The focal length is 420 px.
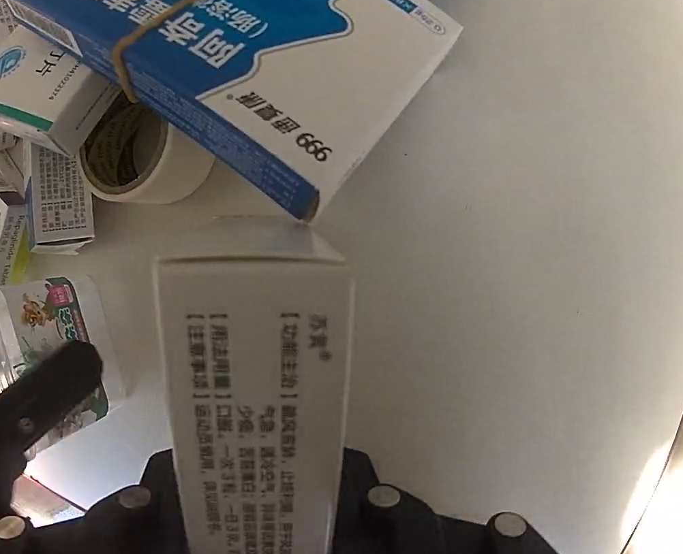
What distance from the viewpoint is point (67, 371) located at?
0.13 metres

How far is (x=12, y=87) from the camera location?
0.292ft

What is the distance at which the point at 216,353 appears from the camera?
54mm

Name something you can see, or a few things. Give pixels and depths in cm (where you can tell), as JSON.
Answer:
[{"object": "white medicine box", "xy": [253, 339], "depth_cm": 5.5}, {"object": "clear container", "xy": [1, 325]}, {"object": "table", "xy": [566, 188], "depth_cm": 12.2}]

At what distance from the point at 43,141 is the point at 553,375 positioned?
0.598 ft

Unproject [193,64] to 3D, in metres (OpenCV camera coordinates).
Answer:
(-0.030, -0.047, 0.079)

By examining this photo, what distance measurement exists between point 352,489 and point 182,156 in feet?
0.39

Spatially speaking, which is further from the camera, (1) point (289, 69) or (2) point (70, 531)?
(1) point (289, 69)

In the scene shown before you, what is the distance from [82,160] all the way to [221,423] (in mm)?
118

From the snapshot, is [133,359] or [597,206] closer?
[597,206]

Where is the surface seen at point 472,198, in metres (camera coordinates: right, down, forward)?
(0.044, -0.026, 0.132)

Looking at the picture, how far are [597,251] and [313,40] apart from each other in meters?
0.11

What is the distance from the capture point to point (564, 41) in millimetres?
113

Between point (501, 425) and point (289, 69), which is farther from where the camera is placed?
point (501, 425)

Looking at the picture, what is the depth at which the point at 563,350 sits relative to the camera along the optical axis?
128mm

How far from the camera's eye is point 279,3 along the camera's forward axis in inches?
3.28

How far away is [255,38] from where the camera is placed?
8.2 cm

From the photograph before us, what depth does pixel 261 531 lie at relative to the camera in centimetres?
6.4
